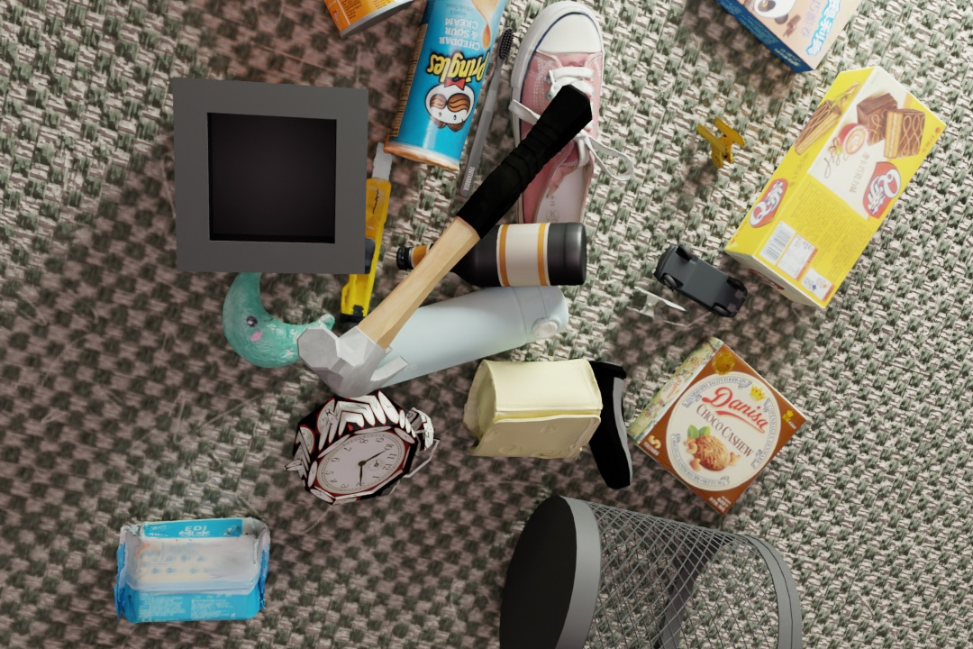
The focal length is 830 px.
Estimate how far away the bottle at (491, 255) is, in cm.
79.1
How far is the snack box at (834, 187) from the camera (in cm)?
87.4
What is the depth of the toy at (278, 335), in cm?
79.4
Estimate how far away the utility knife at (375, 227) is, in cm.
80.6
